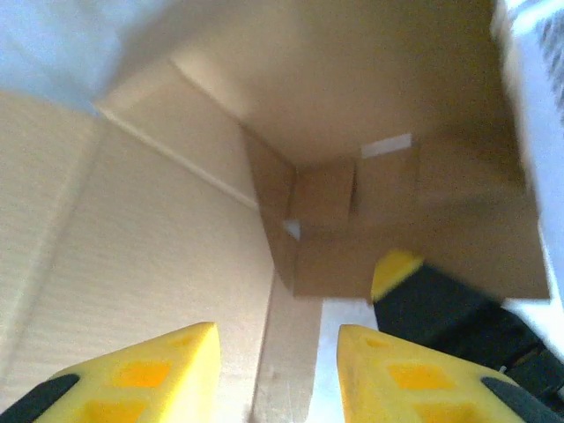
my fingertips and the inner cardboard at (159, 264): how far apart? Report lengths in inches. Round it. 5
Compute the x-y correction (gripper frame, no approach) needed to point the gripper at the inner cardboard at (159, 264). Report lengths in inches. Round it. left by 3, down by 2
